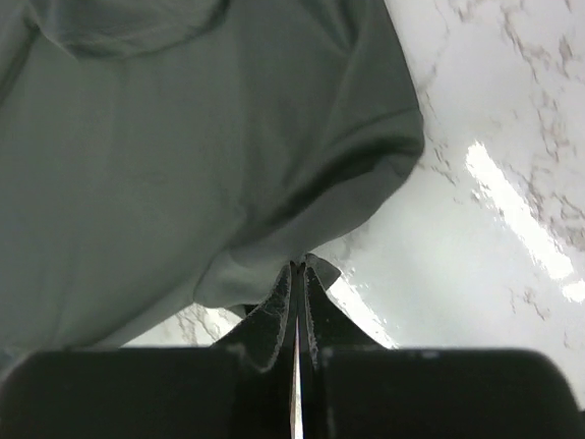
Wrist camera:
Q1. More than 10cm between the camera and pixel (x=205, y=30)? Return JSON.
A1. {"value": true}

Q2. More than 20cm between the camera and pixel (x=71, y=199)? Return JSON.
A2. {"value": true}

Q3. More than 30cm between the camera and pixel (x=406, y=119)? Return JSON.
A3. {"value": false}

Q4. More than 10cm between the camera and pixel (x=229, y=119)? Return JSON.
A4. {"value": true}

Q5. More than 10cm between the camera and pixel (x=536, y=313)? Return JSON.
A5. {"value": true}

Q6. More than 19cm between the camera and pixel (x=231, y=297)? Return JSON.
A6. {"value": true}

